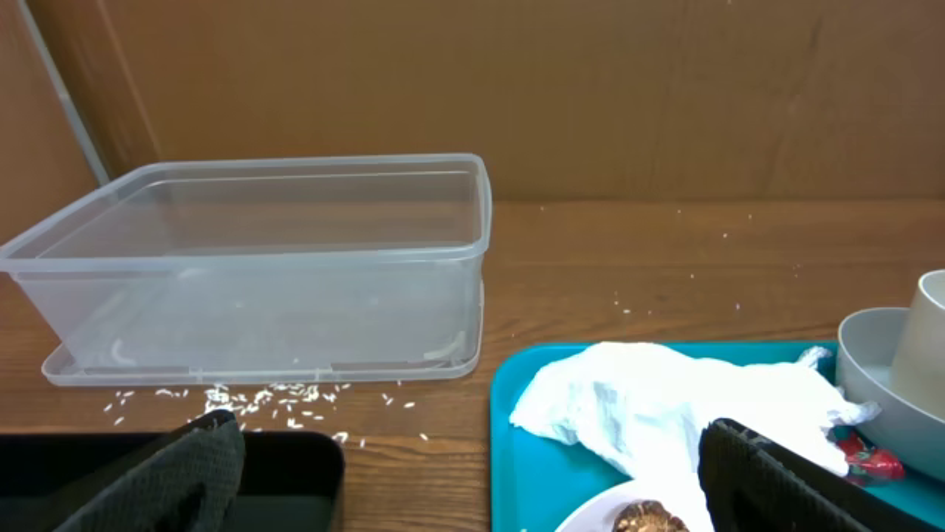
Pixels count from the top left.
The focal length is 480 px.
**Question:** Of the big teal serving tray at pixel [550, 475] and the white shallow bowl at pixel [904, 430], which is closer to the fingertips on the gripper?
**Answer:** big teal serving tray

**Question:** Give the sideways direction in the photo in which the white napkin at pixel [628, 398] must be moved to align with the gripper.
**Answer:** left

